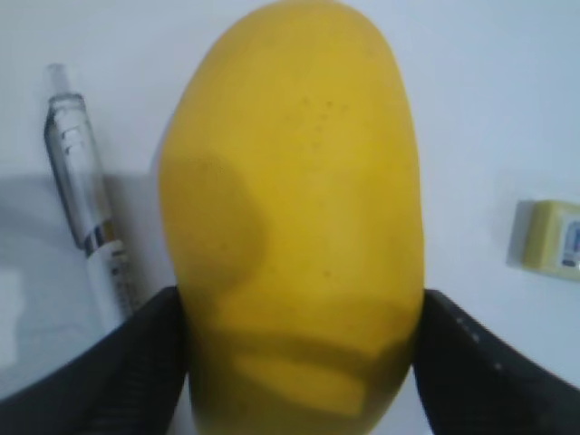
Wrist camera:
Measured against the claw, the pen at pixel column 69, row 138 lies left.
The approach-axis offset between the TCP and the pen is 0.030 meters.
In the wrist view, the vertical jog that puts the tool tip in line with the pen is 0.042 meters up.
